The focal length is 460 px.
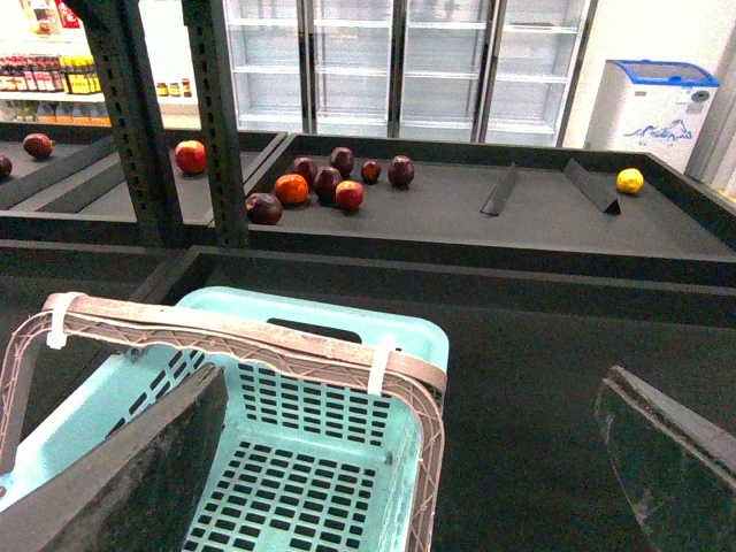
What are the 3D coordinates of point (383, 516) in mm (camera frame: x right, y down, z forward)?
(17, 248, 482)

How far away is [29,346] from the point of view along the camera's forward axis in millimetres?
302

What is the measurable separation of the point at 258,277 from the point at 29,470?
0.548 metres

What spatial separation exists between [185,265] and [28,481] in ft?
1.672

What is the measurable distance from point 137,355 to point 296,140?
4.018 ft

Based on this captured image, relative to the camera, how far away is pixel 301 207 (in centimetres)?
122.0

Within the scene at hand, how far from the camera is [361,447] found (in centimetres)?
54.7

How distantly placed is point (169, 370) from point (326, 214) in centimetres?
78.3

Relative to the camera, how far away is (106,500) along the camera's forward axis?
0.210 feet

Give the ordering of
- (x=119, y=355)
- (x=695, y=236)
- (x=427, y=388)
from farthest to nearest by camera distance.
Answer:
(x=695, y=236) → (x=119, y=355) → (x=427, y=388)

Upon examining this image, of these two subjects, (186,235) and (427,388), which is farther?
(186,235)

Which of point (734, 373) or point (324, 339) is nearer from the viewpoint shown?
point (324, 339)

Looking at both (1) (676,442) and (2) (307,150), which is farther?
(2) (307,150)

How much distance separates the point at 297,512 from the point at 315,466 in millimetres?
59

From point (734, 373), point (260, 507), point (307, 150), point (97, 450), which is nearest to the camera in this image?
point (97, 450)

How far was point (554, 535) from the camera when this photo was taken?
47.2 centimetres

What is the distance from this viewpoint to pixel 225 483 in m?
0.513

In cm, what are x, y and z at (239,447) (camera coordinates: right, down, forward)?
(-15.4, 20.0, 55.1)

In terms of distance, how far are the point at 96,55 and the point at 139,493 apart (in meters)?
0.825

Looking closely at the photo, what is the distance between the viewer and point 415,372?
0.255m

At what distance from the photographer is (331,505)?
0.491m

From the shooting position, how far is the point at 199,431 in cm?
8.6

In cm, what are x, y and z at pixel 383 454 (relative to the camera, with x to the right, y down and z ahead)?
(1.9, 20.5, 54.3)
